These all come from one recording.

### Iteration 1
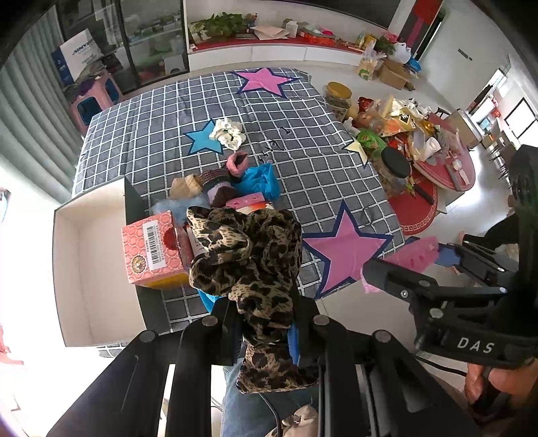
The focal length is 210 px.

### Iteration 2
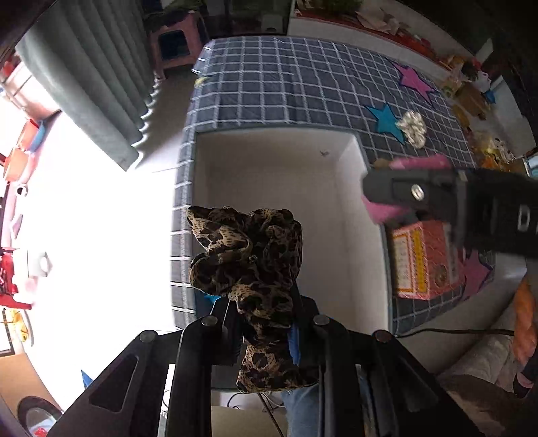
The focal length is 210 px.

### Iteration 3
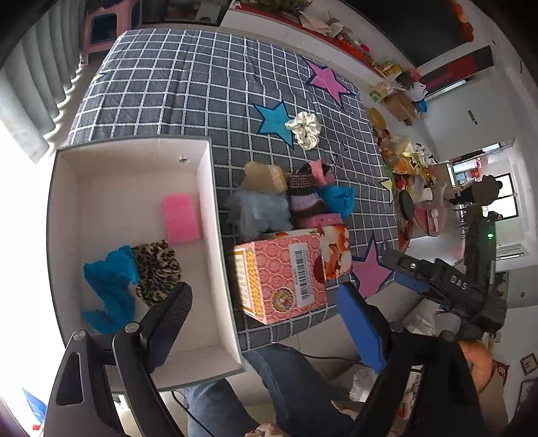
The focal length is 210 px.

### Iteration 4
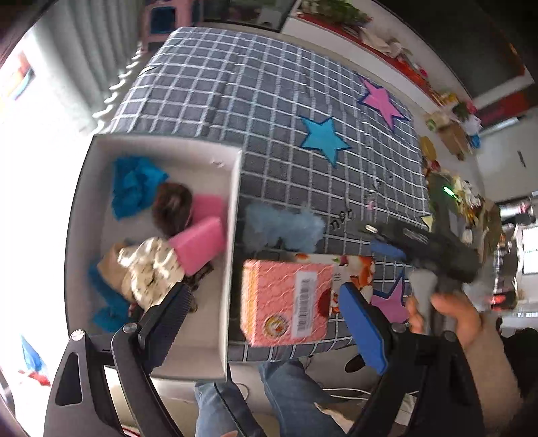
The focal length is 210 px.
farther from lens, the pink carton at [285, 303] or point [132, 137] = Point [132, 137].
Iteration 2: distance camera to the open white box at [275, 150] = 266 mm.
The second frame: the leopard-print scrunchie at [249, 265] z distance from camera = 89 mm.
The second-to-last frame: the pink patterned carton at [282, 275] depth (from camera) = 185 mm.
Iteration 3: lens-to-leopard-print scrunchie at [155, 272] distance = 217 mm.
